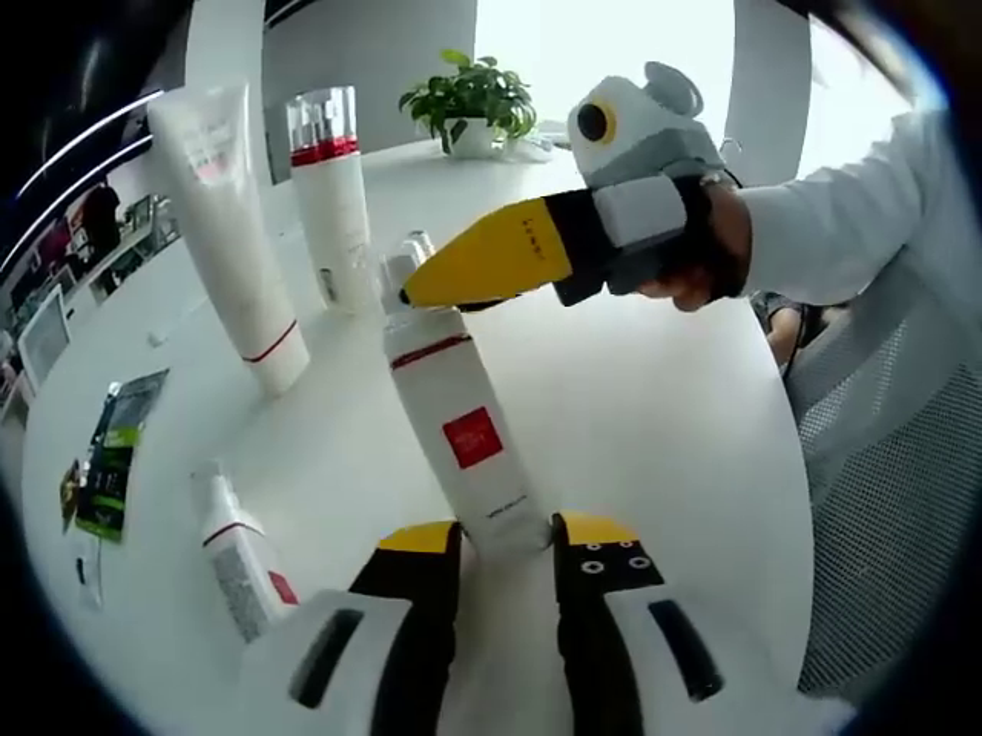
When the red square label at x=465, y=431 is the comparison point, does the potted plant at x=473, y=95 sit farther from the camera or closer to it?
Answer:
Farther
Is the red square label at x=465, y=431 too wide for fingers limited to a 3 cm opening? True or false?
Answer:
False
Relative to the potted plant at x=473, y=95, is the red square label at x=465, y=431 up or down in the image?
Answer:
Down
